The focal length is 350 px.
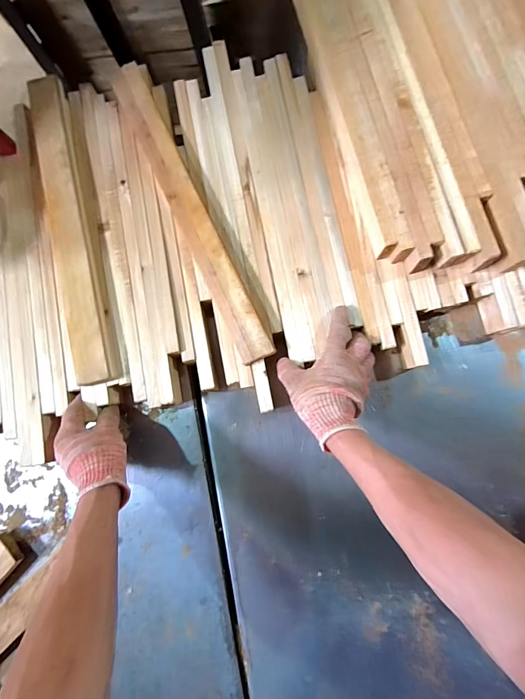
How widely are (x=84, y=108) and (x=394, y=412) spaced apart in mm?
694

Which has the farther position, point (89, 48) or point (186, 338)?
point (89, 48)

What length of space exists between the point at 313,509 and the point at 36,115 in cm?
74.7

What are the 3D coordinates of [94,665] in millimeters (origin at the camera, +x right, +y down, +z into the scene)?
(-140, 264, 290)

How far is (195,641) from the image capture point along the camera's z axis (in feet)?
1.566

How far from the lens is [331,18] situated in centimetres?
51.3

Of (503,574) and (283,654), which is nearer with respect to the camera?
(503,574)

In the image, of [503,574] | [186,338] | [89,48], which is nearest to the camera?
[503,574]

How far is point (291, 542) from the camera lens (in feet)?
1.646

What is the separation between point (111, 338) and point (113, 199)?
0.221 m

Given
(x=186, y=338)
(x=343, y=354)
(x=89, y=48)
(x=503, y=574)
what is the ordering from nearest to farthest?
(x=503, y=574), (x=343, y=354), (x=186, y=338), (x=89, y=48)

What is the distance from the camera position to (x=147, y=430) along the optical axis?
1.724 feet

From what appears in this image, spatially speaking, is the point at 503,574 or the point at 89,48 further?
the point at 89,48

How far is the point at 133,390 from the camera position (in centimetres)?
49.3

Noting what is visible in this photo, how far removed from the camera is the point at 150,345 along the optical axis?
1.643ft

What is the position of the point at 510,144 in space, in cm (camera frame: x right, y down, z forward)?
(33.4, -27.7, 46.8)

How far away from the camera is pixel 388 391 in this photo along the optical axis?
52.3 centimetres

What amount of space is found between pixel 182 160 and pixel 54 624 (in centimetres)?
58.4

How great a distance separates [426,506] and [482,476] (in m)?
0.253

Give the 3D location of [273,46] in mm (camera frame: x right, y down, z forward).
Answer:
(41, -1093, 1253)

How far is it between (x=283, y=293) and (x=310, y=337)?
0.077 m

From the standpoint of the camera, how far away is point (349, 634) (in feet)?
1.563

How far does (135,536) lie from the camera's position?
0.507m
